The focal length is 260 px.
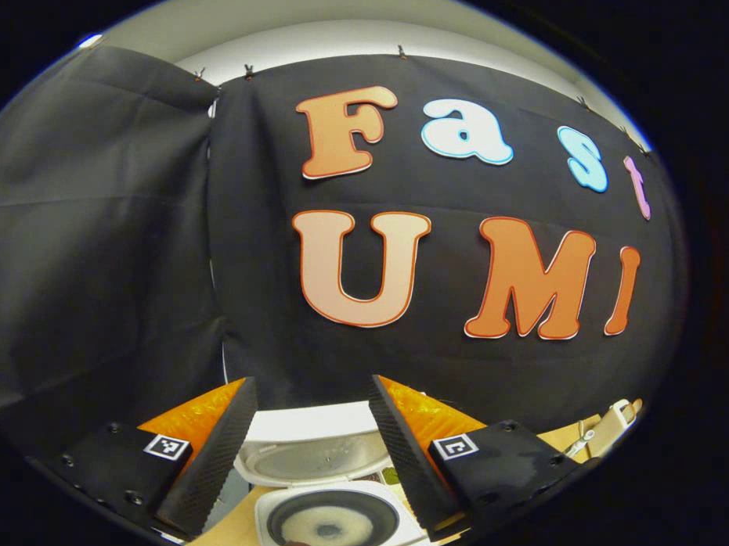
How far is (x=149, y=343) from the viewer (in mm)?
419

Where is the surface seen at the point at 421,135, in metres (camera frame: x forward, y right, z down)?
(0.536, 0.164, -0.387)

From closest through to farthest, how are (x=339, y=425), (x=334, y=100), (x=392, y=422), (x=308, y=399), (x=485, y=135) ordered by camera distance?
1. (x=392, y=422)
2. (x=339, y=425)
3. (x=485, y=135)
4. (x=334, y=100)
5. (x=308, y=399)

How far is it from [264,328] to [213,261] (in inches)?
11.34

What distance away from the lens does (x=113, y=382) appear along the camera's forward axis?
0.940 ft

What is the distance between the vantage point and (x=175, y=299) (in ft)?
1.709

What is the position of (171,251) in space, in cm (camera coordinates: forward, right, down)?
(50.5, -49.4, -6.9)

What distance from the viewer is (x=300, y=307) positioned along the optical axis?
26.30 inches

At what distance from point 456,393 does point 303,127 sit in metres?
0.916

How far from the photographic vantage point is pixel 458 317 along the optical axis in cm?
53.5

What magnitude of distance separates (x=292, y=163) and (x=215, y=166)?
269 mm

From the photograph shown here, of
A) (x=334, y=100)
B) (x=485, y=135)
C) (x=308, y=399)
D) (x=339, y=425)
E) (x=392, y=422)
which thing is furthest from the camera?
(x=308, y=399)

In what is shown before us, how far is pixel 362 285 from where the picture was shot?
59.8 centimetres

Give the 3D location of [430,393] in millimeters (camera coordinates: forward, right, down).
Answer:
(561, 184, 341)

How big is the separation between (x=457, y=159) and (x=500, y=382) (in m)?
0.618

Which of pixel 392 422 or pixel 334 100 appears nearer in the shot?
pixel 392 422

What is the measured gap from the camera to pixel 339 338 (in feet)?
2.054

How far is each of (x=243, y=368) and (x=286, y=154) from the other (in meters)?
0.795

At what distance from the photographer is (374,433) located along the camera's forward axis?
0.223 metres

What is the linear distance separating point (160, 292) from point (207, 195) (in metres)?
0.379

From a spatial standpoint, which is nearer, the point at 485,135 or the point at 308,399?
the point at 485,135

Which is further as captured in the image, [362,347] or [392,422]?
[362,347]

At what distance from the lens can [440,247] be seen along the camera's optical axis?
539 millimetres
